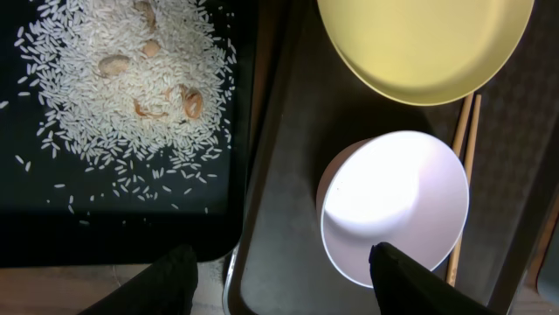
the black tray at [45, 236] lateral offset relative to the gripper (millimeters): 161 to the left
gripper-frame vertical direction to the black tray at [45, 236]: down
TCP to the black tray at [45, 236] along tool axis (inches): 3
